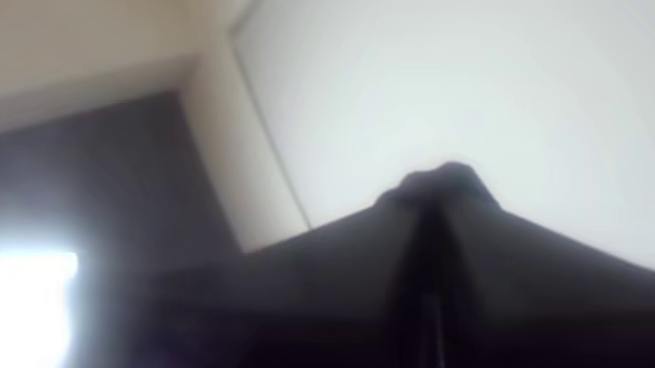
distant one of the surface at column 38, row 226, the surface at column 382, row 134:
The surface at column 38, row 226.
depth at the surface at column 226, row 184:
6 feet.
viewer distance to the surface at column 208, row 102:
6 feet.
